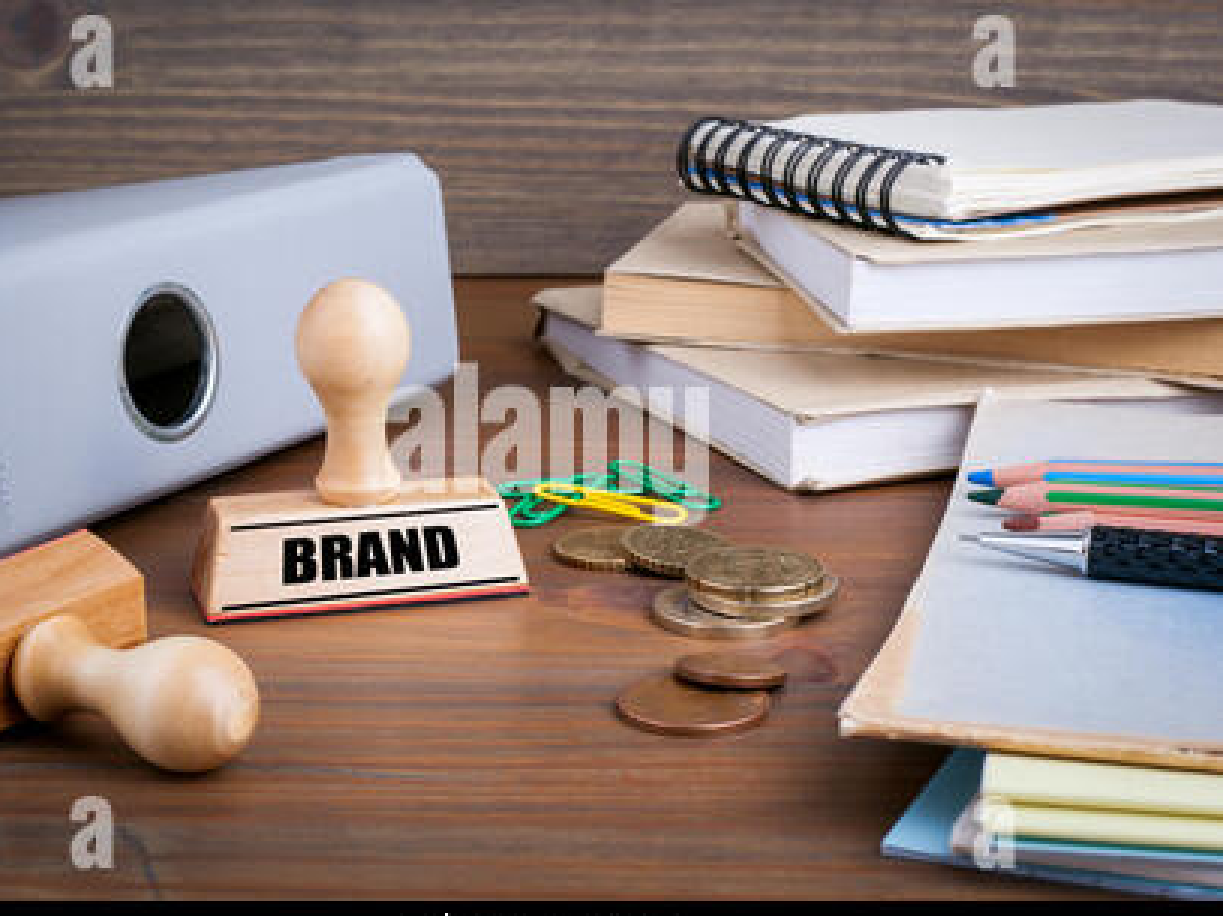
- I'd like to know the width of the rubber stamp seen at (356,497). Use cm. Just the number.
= 5.3
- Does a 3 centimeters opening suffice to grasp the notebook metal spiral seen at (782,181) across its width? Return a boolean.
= true
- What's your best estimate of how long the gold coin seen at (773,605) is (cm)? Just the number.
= 2.3
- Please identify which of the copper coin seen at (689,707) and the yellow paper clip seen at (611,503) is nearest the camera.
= copper coin
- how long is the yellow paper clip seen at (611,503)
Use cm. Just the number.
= 2.8
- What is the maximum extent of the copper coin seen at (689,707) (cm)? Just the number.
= 2.2
